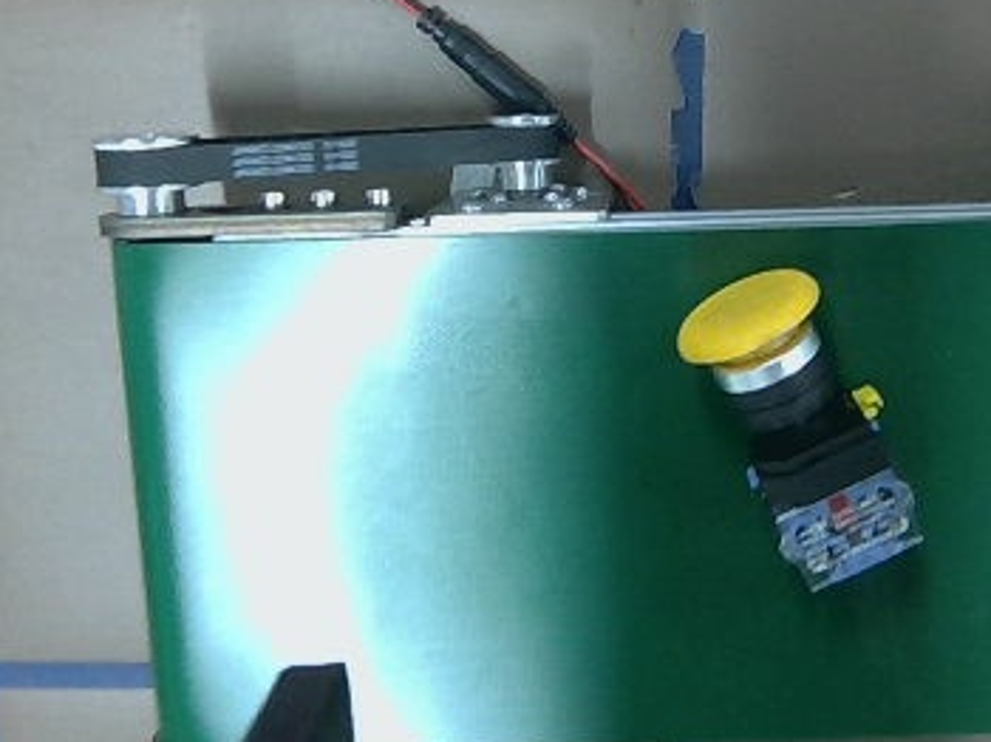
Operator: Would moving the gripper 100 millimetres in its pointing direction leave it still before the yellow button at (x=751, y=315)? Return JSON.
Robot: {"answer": true}
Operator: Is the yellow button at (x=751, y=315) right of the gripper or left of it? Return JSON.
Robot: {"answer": "right"}
